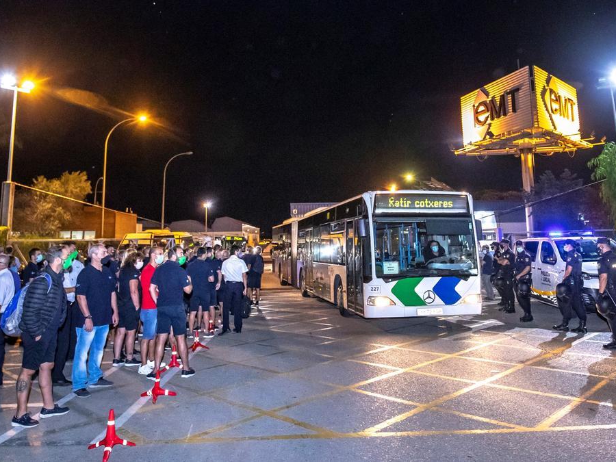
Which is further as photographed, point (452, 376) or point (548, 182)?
point (548, 182)

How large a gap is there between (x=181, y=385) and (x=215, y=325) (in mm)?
4993

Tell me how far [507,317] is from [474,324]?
60.6 inches

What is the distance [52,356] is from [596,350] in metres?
8.55

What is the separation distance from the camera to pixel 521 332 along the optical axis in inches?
402

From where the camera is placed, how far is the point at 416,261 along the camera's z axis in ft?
33.7

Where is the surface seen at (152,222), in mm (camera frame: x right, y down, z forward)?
(-21423, -1230, 67339)

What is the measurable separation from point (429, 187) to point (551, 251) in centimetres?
2931

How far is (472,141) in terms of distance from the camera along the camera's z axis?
34560 mm

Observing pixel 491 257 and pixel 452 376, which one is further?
pixel 491 257

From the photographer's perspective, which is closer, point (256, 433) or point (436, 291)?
point (256, 433)

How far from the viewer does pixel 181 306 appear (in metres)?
7.06

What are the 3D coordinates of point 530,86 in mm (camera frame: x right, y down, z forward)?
(14541, -9418, 30014)

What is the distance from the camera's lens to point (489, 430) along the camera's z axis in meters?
4.76

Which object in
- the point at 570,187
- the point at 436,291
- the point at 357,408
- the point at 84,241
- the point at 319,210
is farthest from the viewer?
the point at 570,187

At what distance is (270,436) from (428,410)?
1.88 meters

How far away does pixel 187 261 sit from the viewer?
42.1ft

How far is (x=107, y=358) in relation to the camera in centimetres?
891

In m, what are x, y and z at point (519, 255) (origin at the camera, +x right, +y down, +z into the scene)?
(5.52, 0.65, 12.04)

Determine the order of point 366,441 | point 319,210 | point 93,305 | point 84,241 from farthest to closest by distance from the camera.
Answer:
point 84,241 > point 319,210 > point 93,305 > point 366,441

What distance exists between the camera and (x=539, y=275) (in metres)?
13.1

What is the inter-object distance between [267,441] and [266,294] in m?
16.5

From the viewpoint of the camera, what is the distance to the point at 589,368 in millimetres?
7001
